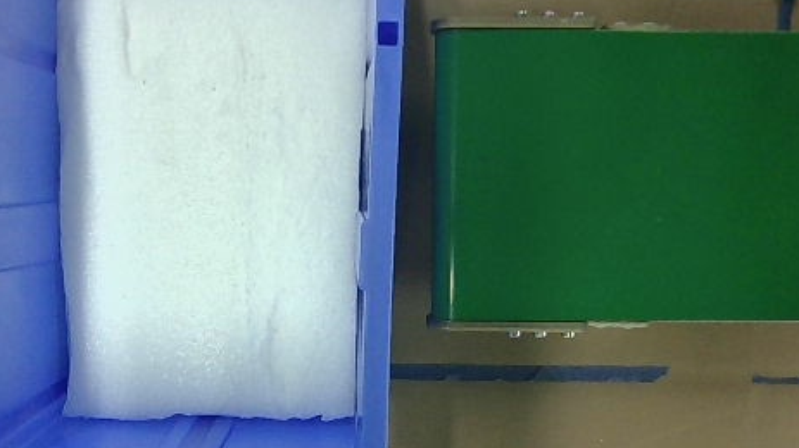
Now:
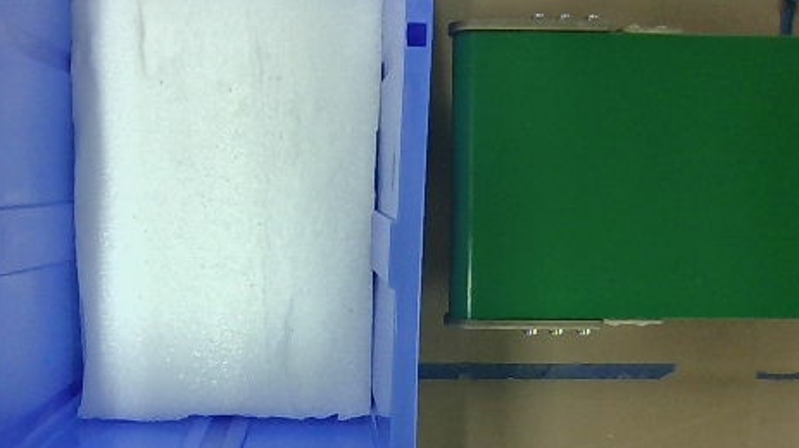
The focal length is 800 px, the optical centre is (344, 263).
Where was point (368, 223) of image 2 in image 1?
[352, 223]
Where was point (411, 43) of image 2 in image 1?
[382, 42]
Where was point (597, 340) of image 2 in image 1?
[585, 342]
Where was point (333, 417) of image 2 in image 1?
[317, 418]
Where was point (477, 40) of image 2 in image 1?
[459, 38]
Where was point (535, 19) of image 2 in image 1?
[518, 17]
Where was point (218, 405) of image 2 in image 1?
[202, 405]
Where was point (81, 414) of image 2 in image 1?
[66, 412]
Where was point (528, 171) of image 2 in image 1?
[511, 171]
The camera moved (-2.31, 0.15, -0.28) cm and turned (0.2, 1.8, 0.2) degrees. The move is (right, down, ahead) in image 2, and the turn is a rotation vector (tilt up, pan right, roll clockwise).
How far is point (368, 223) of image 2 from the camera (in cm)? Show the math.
In image 1: (352, 223)
Lens distortion: small
Without the rotation = (352, 223) rotated by (-0.2, -1.8, -0.2) degrees = (327, 226)
Parallax in x = 327 - 368 = -41 px
Pixels from centre = 327 - 344 = -17 px
Depth = (focal length × move right - pixels from centre × move ahead) / parallax = (800 × (-2.31) - (-17) × (-0.28)) / (-41) = (-1848 - 4.76) / (-41) = -1852.76 / (-41) = 45.2 cm
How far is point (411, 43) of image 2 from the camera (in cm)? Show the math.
In image 1: (382, 42)
Lens distortion: small
Without the rotation = (382, 42) rotated by (-0.2, -1.8, -0.2) degrees = (356, 45)
Parallax in x = 356 - 411 = -55 px
Pixels from centre = 356 - 344 = 12 px
Depth = (focal length × move right - pixels from centre × move ahead) / parallax = (800 × (-2.31) - 12 × (-0.28)) / (-55) = (-1848 - (-3.36)) / (-55) = -1844.64 / (-55) = 33.5 cm
